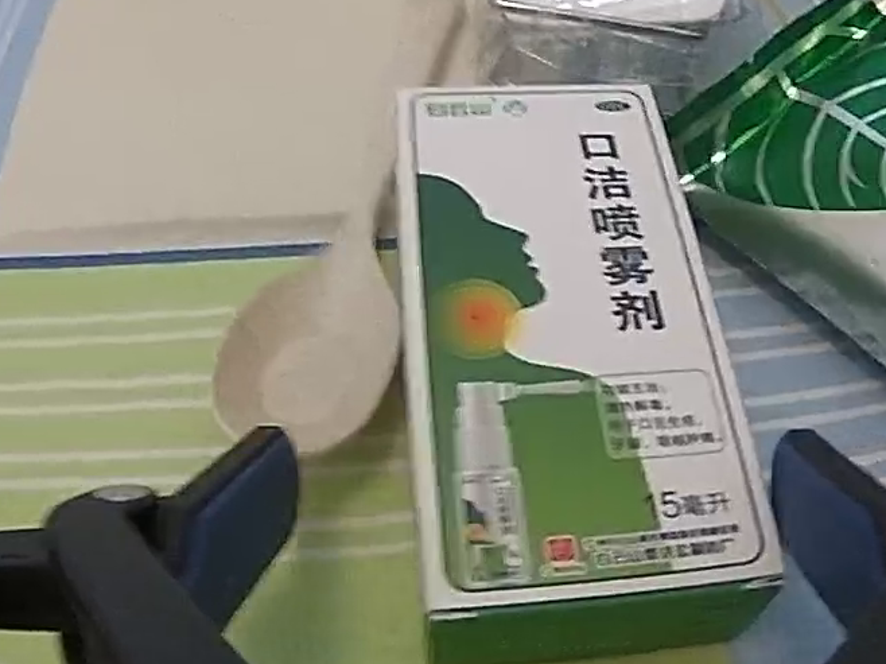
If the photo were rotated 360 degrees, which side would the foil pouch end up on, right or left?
Right.
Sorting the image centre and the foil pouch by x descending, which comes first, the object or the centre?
The object.
